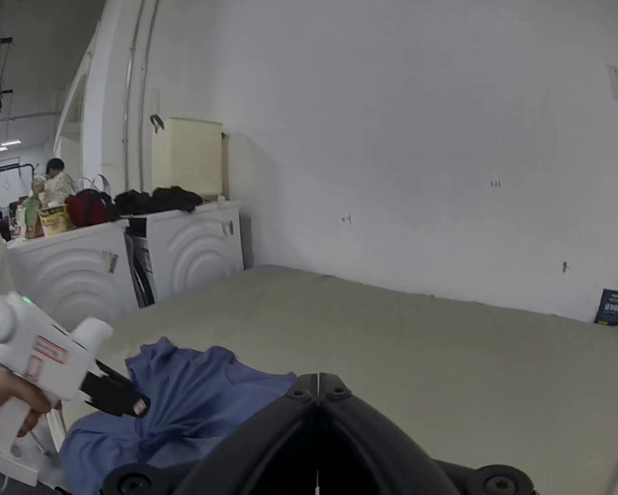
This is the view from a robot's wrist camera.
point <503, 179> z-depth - 83 centimeters.
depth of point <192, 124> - 133 centimeters.
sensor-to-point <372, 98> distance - 106 centimeters.
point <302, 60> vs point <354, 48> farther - Point <302, 60>.
